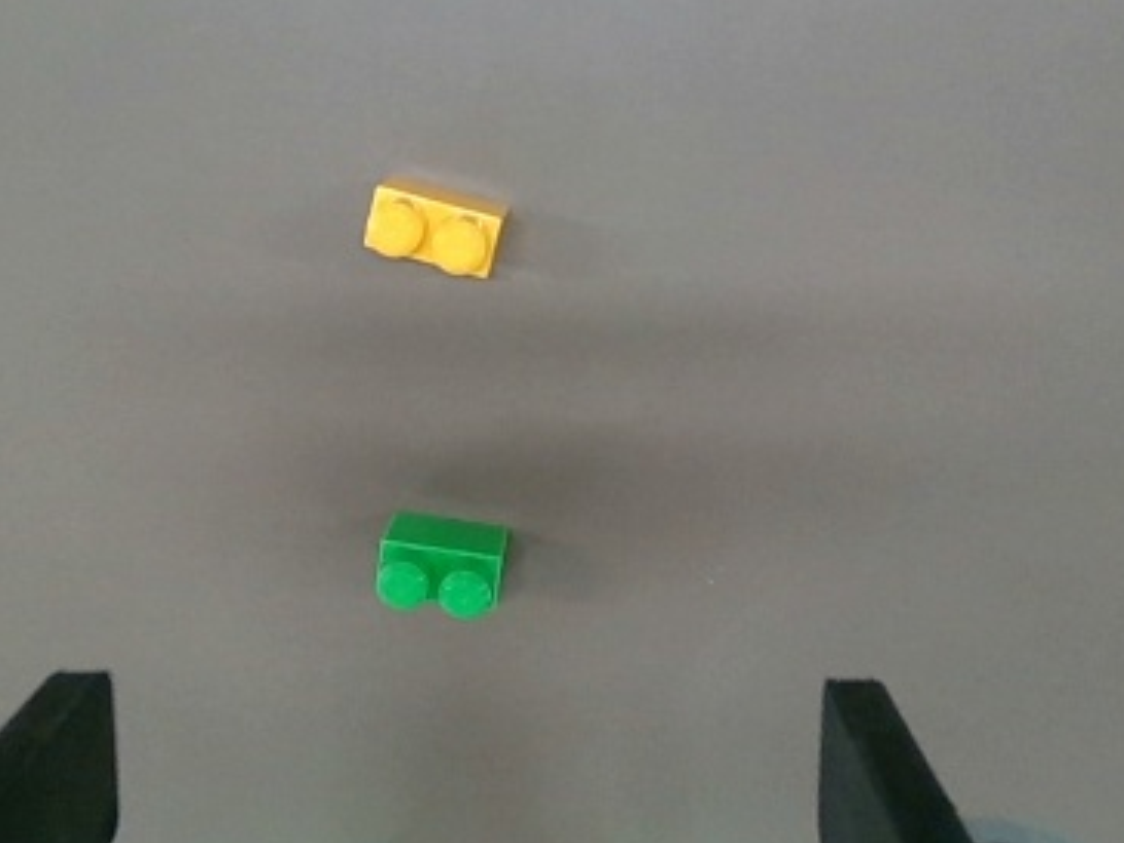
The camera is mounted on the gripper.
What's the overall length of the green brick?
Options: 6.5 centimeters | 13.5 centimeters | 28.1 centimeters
6.5 centimeters

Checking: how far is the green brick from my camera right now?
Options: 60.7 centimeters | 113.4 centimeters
60.7 centimeters

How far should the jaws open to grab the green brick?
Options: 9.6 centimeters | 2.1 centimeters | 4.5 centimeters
4.5 centimeters

